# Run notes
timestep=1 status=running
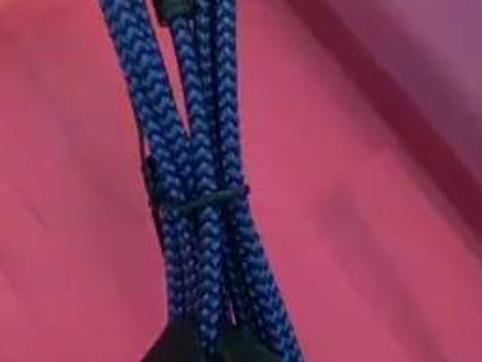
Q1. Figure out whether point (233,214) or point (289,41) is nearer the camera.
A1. Pretty sure it's point (233,214).

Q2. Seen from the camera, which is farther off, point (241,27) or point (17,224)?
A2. Looks like point (241,27).

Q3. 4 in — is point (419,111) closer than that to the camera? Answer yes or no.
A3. no

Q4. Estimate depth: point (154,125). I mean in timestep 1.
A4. Looks like 4.1 in.

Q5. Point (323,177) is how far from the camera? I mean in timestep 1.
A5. The depth is 8.9 in.

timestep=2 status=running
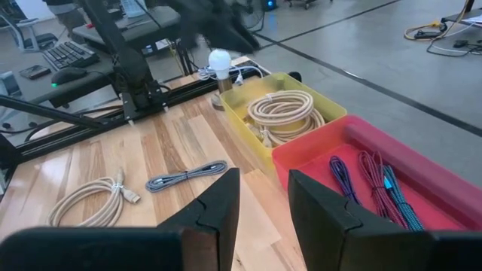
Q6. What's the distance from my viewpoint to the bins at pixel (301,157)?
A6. Estimated at 18.2 in.

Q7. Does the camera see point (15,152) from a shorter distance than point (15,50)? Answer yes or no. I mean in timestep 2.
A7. yes

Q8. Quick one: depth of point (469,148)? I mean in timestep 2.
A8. Point (469,148) sits about 58.2 in away.

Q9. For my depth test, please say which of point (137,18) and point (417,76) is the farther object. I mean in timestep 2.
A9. Point (417,76) is further away.

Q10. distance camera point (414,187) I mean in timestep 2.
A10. The camera is 15.4 in from point (414,187).

